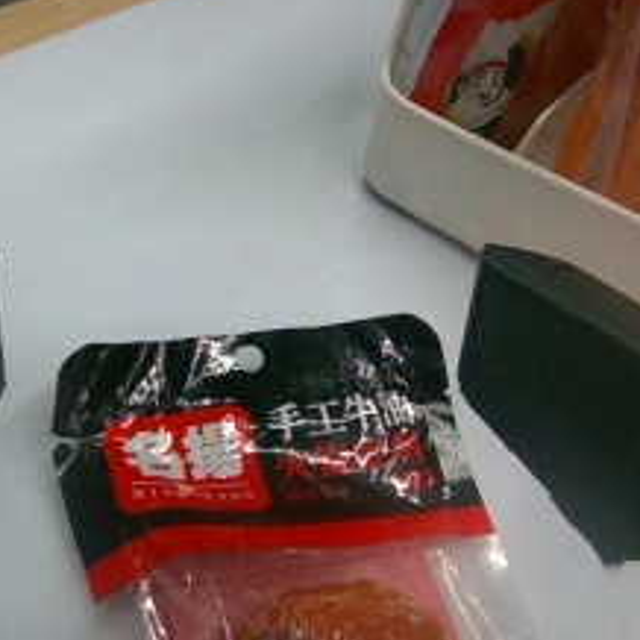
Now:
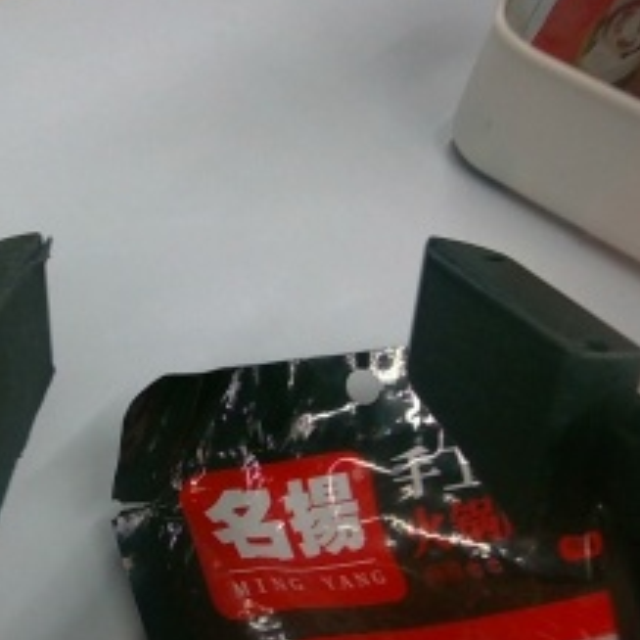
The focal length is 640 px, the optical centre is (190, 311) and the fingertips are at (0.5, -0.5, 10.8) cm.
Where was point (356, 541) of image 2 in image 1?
[236, 470]
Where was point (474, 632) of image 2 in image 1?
[321, 532]
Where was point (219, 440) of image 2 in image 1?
[135, 395]
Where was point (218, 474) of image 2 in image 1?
[134, 420]
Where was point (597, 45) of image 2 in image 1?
[461, 97]
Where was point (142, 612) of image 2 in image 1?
[68, 507]
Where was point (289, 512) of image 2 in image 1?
[186, 448]
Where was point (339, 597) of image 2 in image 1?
[215, 505]
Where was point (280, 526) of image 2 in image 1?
[177, 458]
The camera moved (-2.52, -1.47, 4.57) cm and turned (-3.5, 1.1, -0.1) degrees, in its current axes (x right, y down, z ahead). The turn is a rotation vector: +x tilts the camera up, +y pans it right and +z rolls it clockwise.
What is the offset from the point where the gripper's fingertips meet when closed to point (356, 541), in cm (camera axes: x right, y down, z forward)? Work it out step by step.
Match in image 1: (236, 470)
Lens distortion: small
Without the rotation = (236, 470) rotated by (3.5, -1.1, 0.1) degrees = (223, 429)
Disparity in x = 223 - 356 = -133 px
Pixels from centre = 223 - 190 = 33 px
Depth = (focal length * move right - pixels from centre * move ahead) / disparity = (640 * (-2.52) - 33 * 4.57) / (-133) = (-1612.8 - 150.81) / (-133) = -1763.61 / (-133) = 13.3 cm
Right of the camera = (x - centre x) * depth / focal length = (356 - 190) * 13.3 / 640 = 3.4 cm
Down from the camera = (y - centre y) * depth / focal length = (541 - 311) * 13.3 / 640 = 4.8 cm
From the fingertips = (right, down, depth) - fingertips = (3.4, 4.8, 13.3) - (0.5, -0.5, 10.8) = (2.9, 5.3, 2.5) cm
Would closing now pinch that exact spot? no
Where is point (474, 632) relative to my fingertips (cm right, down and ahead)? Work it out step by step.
Match in image 1: (321, 532)
Lens distortion: small
Without the rotation = (321, 532) rotated by (3.5, -1.1, 0.1) degrees = (306, 489)
Disparity in x = 306 - 474 = -168 px
Pixels from centre = 306 - 190 = 116 px
Depth = (focal length * move right - pixels from centre * move ahead) / disparity = (640 * (-2.52) - 116 * 4.57) / (-168) = (-1612.8 - 530.12) / (-168) = -2142.92 / (-168) = 12.8 cm
Right of the camera = (x - centre x) * depth / focal length = (474 - 190) * 12.8 / 640 = 5.7 cm
Down from the camera = (y - centre y) * depth / focal length = (632 - 311) * 12.8 / 640 = 6.4 cm
From the fingertips = (right, down, depth) - fingertips = (5.7, 6.4, 12.8) - (0.5, -0.5, 10.8) = (5.2, 6.9, 2.0) cm
Would closing now pinch that exact spot? no
